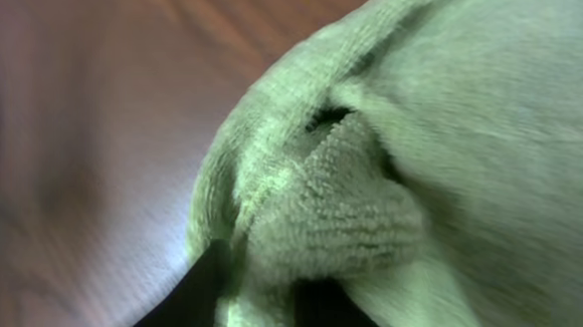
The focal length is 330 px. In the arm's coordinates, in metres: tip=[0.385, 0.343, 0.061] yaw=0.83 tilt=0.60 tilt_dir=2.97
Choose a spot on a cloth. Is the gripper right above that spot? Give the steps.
Cloth: pixel (463, 238)
Spot straight below the gripper: (306, 226)
Offset right in the image ≈ 0.064 m
Offset up in the image ≈ 0.001 m
Image right, in the arm's axes = (cos(yaw), sin(yaw)) = (cos(0.83), sin(0.83)) = (0.675, 0.738)
Image up, in the arm's axes = (-sin(yaw), cos(yaw)) = (-0.738, 0.675)
Move = offset right × image right + offset up × image up = 0.064 × (0.675, 0.738) + 0.001 × (-0.738, 0.675) = (0.042, 0.048) m
Goal = tip + move = (0.385, 0.343) + (0.042, 0.048) = (0.427, 0.391) m
Length of the move = √(0.042² + 0.048²) = 0.064 m
Lined up (within 0.02 m)? 0.064 ≥ 0.02, so no
